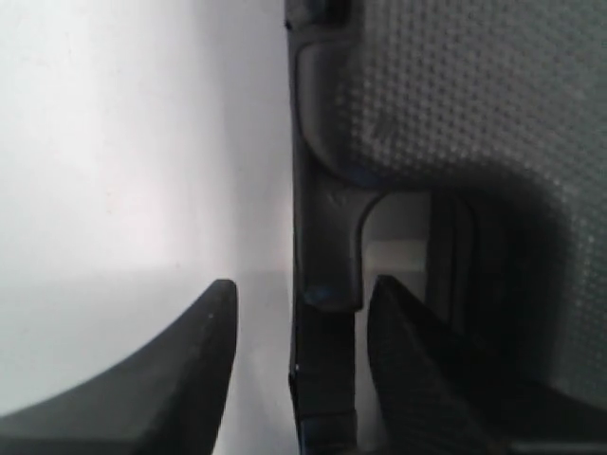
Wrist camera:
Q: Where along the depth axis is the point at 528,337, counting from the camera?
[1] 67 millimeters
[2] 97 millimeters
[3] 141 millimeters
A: 2
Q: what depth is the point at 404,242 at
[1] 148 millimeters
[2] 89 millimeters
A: 1
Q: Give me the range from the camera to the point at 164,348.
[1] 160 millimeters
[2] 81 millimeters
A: 2
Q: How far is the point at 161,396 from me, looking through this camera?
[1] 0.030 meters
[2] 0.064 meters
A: 2
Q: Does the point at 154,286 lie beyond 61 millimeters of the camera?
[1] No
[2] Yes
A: 2
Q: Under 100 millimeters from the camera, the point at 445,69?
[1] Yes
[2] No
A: 1
